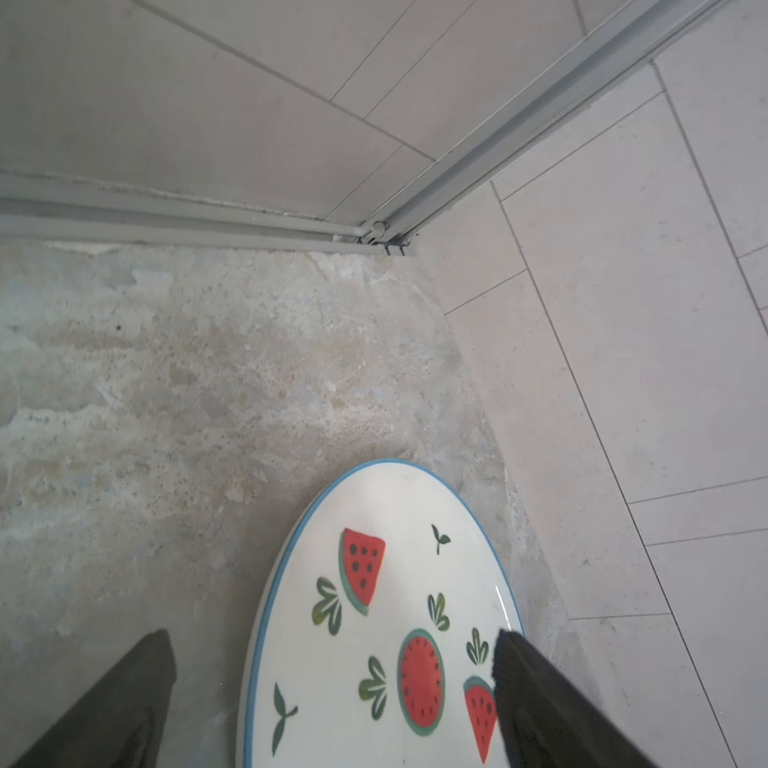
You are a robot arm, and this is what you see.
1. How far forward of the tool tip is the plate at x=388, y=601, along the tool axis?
That'd be 8.2 cm.
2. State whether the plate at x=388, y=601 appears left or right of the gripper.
Hmm, right.
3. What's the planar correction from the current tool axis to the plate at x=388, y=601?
Move 2.9 cm to the right and 7.9 cm down.
